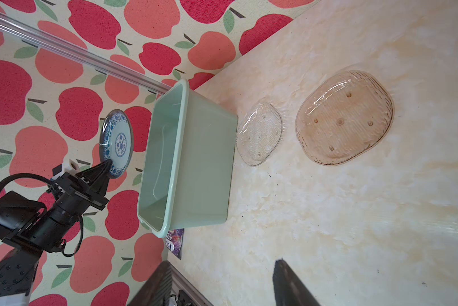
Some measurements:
1. A crop window starts centred on the image; to move it farther from the amber plate seen at [343, 118], should it slide right or left?
left
2. Sweeping your eyes across from the right edge, would the amber plate seen at [343, 118] be seen after or before the midpoint?
before
